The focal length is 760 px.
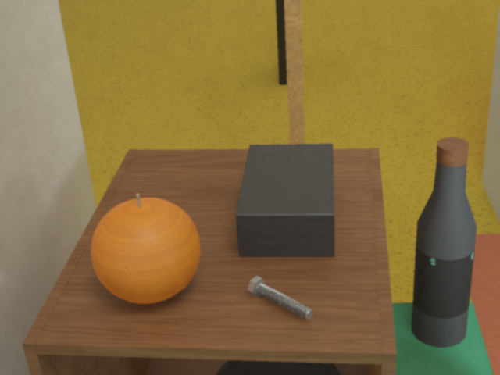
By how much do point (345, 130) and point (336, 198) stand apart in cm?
241.9

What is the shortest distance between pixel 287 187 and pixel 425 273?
0.843 ft

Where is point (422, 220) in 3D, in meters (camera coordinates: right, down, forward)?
(0.176, 0.034, 0.780)

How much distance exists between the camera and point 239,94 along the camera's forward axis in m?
3.448

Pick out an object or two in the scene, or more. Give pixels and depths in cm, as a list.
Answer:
- bottle (444,252): 76.9 cm
- box (287,201): 58.7 cm

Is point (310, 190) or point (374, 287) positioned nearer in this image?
point (374, 287)

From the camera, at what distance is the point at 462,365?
803 millimetres

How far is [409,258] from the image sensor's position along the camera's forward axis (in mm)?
2256

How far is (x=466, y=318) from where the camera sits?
82.6cm

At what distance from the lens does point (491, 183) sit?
248.8 cm

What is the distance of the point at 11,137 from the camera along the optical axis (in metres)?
0.630

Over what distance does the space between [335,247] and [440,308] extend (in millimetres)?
257

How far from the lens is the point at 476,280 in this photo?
0.927m

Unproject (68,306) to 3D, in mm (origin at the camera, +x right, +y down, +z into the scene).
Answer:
(-131, 86, 553)

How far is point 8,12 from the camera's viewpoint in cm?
63.0

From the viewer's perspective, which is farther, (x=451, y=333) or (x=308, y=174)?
(x=451, y=333)

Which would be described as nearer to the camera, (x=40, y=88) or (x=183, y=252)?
(x=183, y=252)

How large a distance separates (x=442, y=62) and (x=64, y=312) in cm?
334.4
